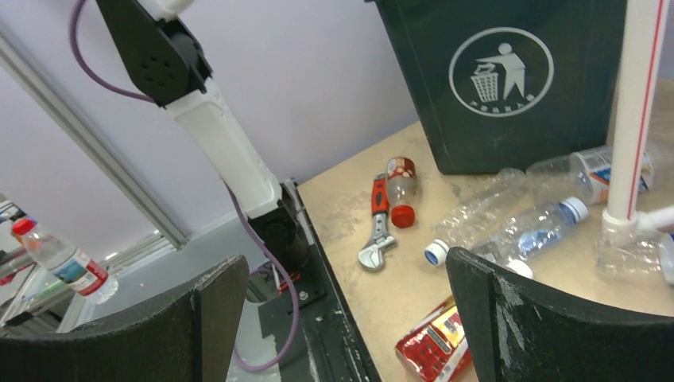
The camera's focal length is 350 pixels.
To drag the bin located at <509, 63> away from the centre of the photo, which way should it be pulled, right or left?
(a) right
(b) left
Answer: a
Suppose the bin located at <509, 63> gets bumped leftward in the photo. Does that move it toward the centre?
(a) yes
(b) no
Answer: a
